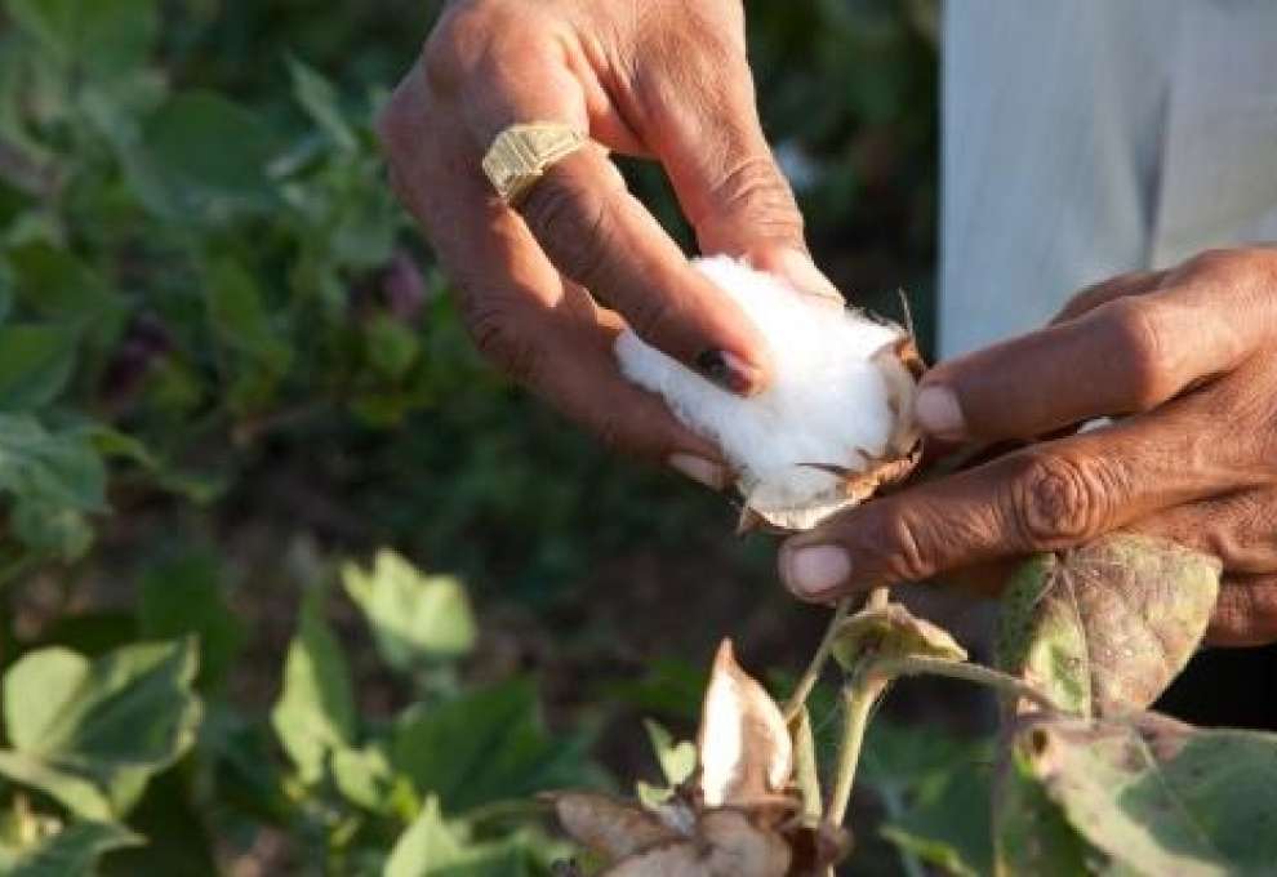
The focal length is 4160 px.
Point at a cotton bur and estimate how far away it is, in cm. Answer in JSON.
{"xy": [802, 401], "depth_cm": 76.4}
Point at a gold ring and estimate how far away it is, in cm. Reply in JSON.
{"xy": [528, 156], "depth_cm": 80.0}
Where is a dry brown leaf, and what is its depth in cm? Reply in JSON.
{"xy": [1107, 620], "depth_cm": 71.7}
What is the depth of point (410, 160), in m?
0.866
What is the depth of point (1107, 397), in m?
0.758
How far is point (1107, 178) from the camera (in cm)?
101.6
